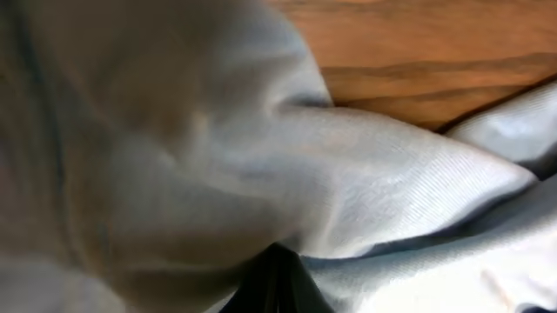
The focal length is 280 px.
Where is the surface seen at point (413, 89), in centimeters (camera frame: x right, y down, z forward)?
(3.9, -2.0, 8.2)

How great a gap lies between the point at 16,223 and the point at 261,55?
0.234 ft

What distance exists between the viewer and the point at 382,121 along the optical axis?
81 mm

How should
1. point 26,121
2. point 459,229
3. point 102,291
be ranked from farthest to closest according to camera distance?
point 459,229, point 102,291, point 26,121

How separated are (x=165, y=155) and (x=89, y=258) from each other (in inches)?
1.50

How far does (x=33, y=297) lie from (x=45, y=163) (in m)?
0.042

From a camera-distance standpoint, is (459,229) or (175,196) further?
(459,229)

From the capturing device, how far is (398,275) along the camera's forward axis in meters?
0.103

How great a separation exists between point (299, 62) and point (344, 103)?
0.019m

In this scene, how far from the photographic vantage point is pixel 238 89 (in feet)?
0.217

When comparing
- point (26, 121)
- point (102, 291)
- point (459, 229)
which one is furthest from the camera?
point (459, 229)

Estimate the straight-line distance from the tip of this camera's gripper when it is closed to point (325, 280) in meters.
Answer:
0.020

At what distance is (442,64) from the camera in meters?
0.080

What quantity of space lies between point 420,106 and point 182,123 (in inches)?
2.75

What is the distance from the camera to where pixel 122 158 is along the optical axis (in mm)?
68

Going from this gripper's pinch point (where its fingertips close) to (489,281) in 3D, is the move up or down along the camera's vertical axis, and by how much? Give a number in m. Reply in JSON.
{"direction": "down", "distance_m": 0.022}

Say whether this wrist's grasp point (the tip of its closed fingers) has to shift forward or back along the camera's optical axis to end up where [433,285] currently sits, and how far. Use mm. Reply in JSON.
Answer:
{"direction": "forward", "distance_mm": 18}

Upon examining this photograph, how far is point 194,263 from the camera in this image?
8.4 centimetres

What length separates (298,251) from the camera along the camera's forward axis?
0.292ft

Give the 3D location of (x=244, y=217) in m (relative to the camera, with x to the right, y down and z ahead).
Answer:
(-0.010, 0.018, 0.082)

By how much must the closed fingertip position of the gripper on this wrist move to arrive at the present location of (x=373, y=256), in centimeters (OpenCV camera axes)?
(3.6, 0.3, 0.9)

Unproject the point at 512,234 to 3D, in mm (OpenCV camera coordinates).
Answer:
(89, 29, 107)

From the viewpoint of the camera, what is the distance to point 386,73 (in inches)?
3.01

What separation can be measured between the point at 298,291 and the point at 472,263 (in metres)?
0.088

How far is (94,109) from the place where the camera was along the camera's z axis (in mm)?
63

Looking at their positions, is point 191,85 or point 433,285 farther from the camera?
point 433,285

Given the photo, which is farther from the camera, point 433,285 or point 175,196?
point 433,285
